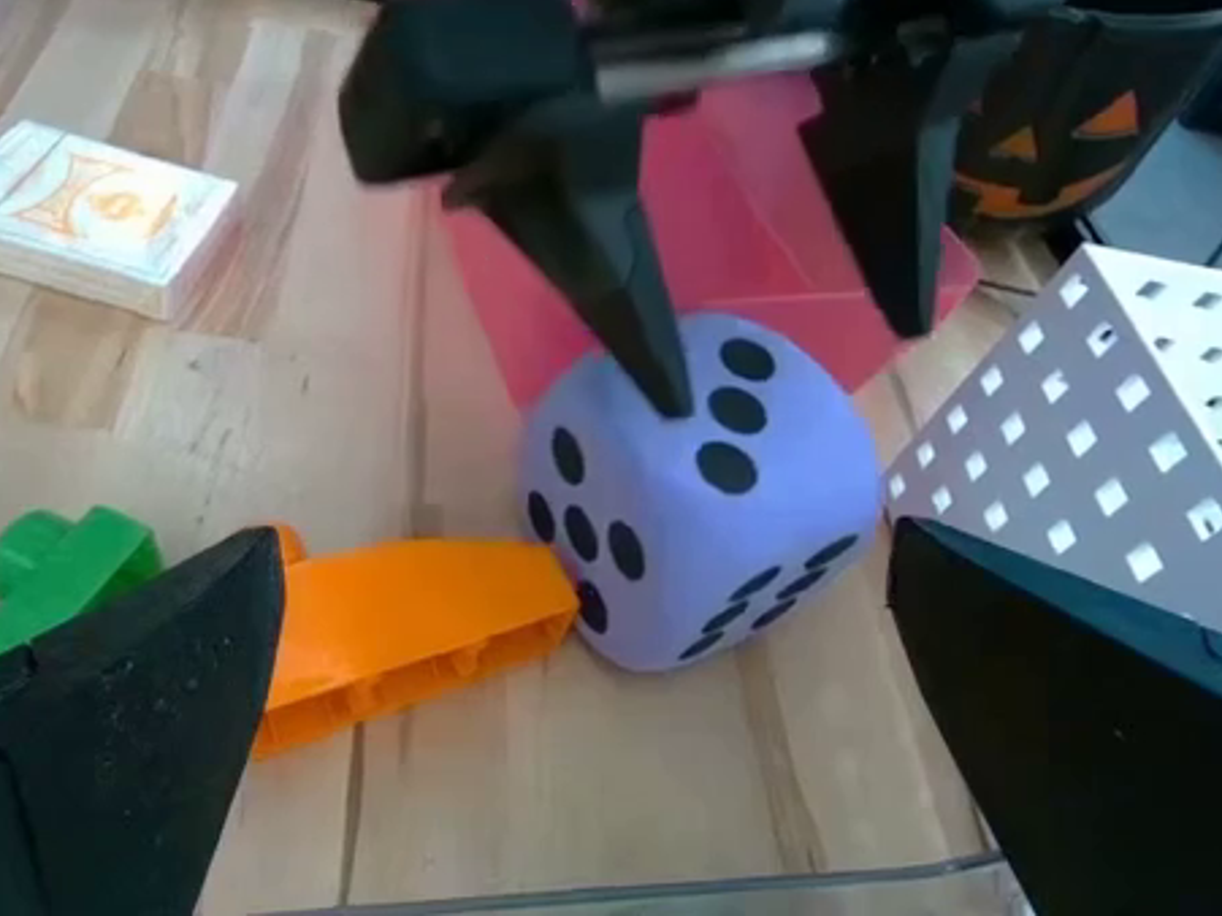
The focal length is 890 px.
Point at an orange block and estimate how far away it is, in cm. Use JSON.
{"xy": [415, 613], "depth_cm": 23.9}
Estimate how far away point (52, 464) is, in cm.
27.8
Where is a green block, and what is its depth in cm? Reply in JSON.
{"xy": [60, 565], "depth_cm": 22.6}
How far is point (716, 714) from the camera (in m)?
0.271
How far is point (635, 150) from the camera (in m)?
0.192
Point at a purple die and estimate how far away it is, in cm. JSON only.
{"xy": [705, 513], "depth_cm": 22.3}
